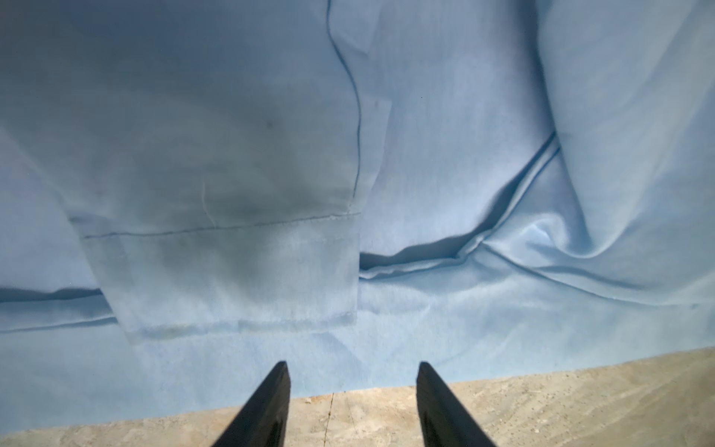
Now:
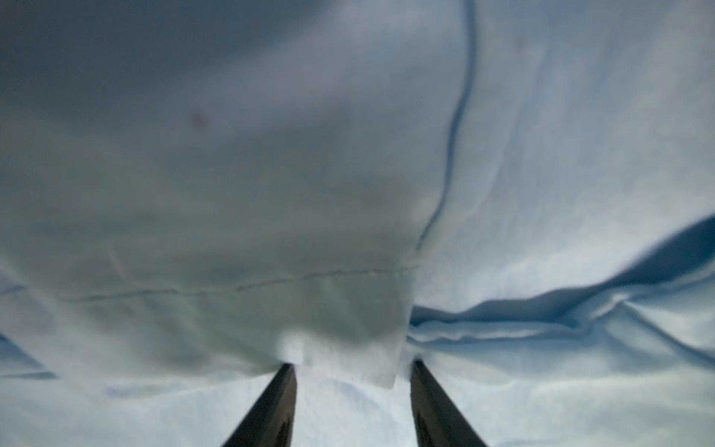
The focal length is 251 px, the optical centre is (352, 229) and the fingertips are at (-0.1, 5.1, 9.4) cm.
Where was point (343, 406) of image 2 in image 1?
[320, 347]
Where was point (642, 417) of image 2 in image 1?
[507, 318]
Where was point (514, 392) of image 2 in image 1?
[433, 312]
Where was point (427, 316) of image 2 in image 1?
[371, 263]
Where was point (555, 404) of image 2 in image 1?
[459, 319]
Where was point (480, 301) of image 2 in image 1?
[403, 247]
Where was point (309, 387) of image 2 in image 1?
[293, 334]
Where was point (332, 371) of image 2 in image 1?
[310, 316]
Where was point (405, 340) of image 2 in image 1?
[358, 279]
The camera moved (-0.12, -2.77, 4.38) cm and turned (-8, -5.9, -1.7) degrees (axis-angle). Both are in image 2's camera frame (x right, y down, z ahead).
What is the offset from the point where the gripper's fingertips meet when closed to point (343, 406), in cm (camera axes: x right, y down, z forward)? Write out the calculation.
Match in image 1: (320, 347)
Lens distortion: small
Without the rotation = (320, 347) rotated by (8, 5.9, 1.7) degrees = (344, 305)
Parallax in y = 305 - 406 = -101 px
Pixels from centre = 305 - 229 = 76 px
Depth = (focal length × move down - pixels from centre × move ahead) / parallax = (251 × (-2.77) - 76 × 4.38) / (-101) = (-695.27 - 332.88) / (-101) = -1028.15 / (-101) = 10.2 cm
Right of the camera ≈ -0.3 cm
Down from the camera ≈ 6.7 cm
From the fingertips = (right, down, depth) - fingertips = (-0.3, 6.7, 10.2) - (-0.1, 5.1, 9.4) = (-0.2, 1.6, 0.8) cm
Would closing now pinch that exact spot? no
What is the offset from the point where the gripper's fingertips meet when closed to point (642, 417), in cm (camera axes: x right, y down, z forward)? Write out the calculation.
Match in image 1: (507, 318)
Lens distortion: small
Without the rotation = (507, 318) rotated by (8, 5.9, 1.7) degrees = (535, 290)
Parallax in y = 290 - 417 = -127 px
Pixels from centre = 290 - 229 = 61 px
Depth = (focal length × move down - pixels from centre × move ahead) / parallax = (251 × (-2.77) - 61 × 4.38) / (-127) = (-695.27 - 267.18) / (-127) = -962.45 / (-127) = 7.6 cm
Right of the camera ≈ 8.8 cm
Down from the camera ≈ 5.3 cm
From the fingertips = (right, down, depth) - fingertips = (8.8, 5.3, 7.6) - (-0.1, 5.1, 9.4) = (8.9, 0.2, -1.8) cm
Would closing now pinch that exact spot? no
